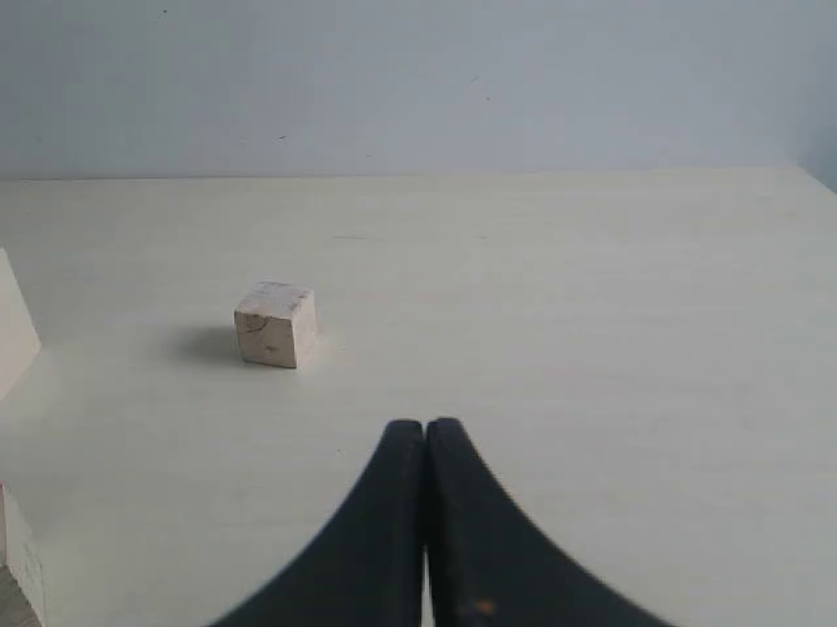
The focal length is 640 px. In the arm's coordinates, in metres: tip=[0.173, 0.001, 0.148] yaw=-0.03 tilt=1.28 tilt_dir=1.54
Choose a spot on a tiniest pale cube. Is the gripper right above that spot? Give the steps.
Tiniest pale cube: pixel (276, 325)
Where the gripper would land: below the picture
Gap right in the picture ≈ -0.085 m
Gap up in the picture ≈ 0.233 m
Picture right, in the arm's axes = (cos(yaw), sin(yaw)) = (cos(-0.03), sin(-0.03)) = (1.000, -0.030)
Picture up, in the arm's axes = (-sin(yaw), cos(yaw)) = (0.030, 1.000)
Move = gap right * picture right + gap up * picture up = -0.085 * (1.000, -0.030) + 0.233 * (0.030, 1.000) = (-0.078, 0.236) m
Goal = tip + move = (0.173, 0.001) + (-0.078, 0.236) = (0.095, 0.237) m
Distance to move = sqrt((-0.078)^2 + 0.236^2) = 0.249 m
Lined up (within 0.02 m)? 0.249 >= 0.02, so no
